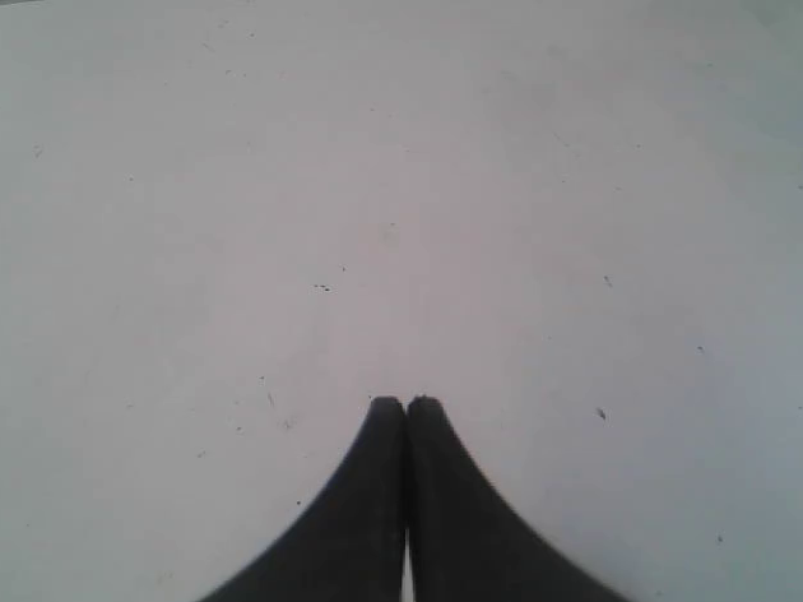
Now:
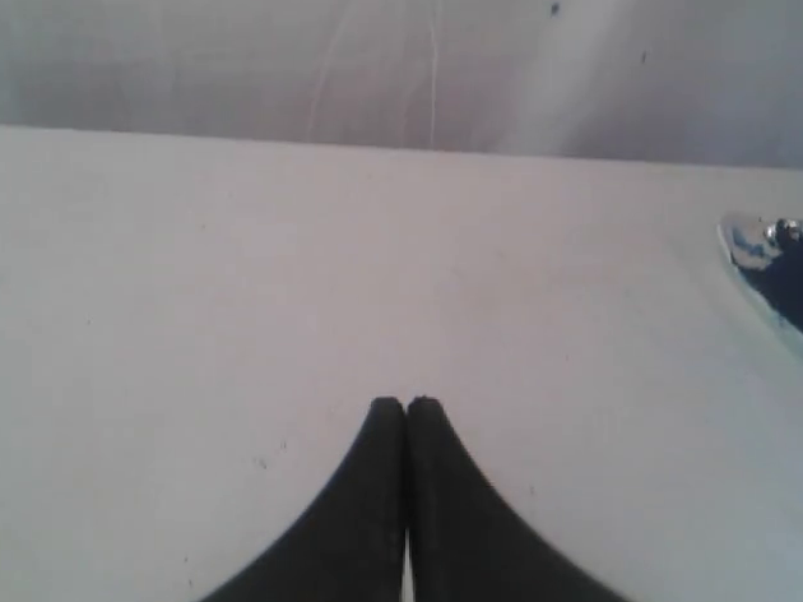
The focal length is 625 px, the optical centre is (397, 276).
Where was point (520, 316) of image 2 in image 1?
[579, 102]
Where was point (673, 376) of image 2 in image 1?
[760, 139]
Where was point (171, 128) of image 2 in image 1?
out of view
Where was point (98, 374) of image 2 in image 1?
[144, 220]
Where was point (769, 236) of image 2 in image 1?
out of view
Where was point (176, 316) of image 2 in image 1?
[210, 155]
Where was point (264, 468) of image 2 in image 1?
[323, 288]
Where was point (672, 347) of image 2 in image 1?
[757, 109]
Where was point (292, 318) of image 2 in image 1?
[329, 140]
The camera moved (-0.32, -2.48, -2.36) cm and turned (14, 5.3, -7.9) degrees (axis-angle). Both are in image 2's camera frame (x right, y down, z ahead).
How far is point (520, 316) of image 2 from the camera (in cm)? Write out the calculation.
Match in image 1: (579, 102)
Lens distortion: small
With the camera's turn undone = (579, 102) rotated by (-14, -5.3, 7.9) degrees = (524, 282)
Parallax in y = 282 - 316 = -34 px
Pixels from centre = 282 - 276 = 6 px
Depth = (focal length × move down - pixels from centre × move ahead) / parallax = (625 × (-2.48) - 6 × (-2.36)) / (-34) = (-1550 - (-14.16)) / (-34) = -1535.84 / (-34) = 45.2 cm
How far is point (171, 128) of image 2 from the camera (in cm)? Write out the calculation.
Match in image 1: out of view, so can't triangulate
Depth ≈ 73.1 cm
